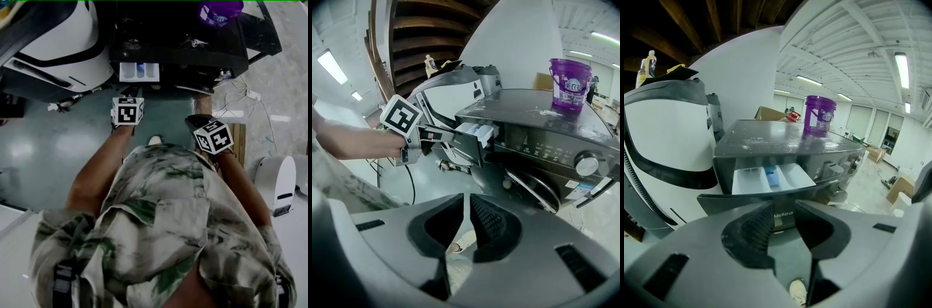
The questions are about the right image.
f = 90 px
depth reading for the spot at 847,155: 27 cm
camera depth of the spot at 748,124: 47 cm
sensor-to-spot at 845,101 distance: 477 cm
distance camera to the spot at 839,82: 277 cm
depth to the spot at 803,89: 476 cm
